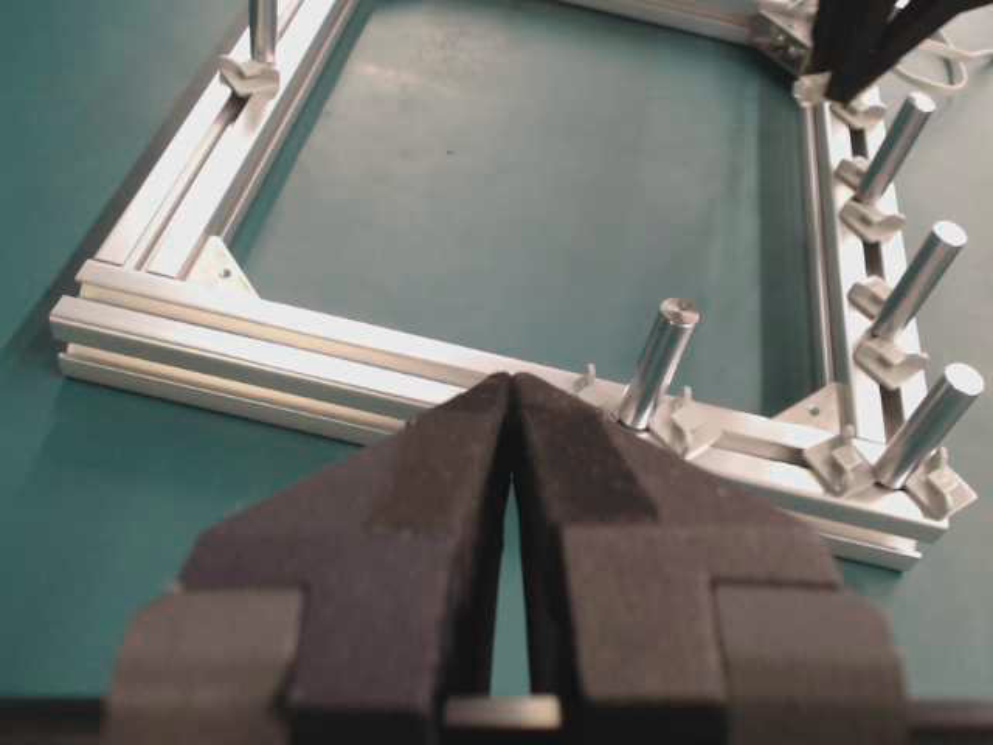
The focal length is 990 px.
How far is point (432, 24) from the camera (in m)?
0.534
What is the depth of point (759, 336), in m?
0.414
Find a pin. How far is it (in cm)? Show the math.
Position in the image: (660, 362)
Edges: (640, 358), (676, 372)
Size in the image = √((676 - 640)² + (372 - 358)²) = 39 px
Real size ≈ 1.2 cm
Distance = focal length × real size / size in the image = 990 × 1.2 / 39 = 30.5 cm
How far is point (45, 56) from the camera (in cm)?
46.4
